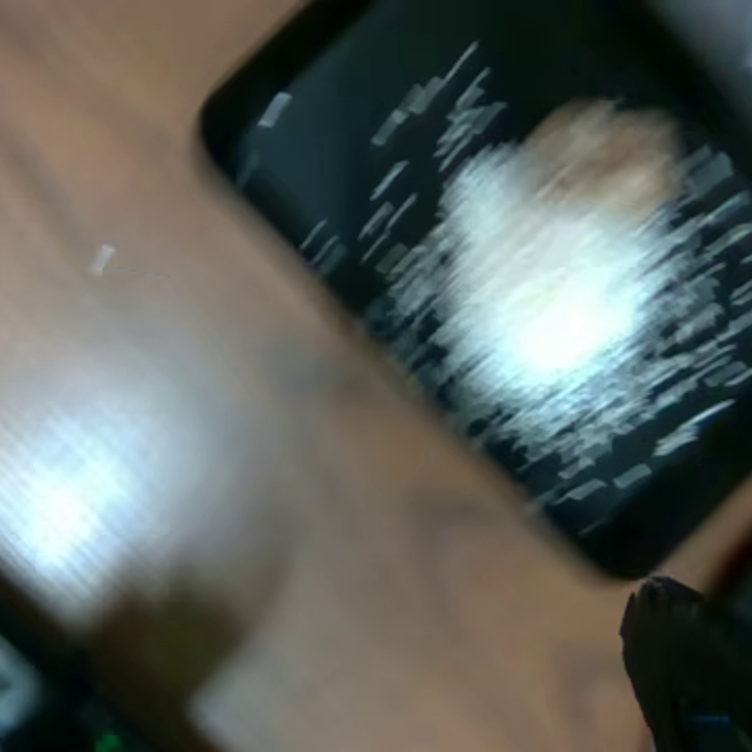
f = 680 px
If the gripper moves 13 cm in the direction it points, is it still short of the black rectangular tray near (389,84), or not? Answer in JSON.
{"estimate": true}
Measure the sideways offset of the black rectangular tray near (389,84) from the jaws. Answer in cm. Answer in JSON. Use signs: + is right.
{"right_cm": 3.6}
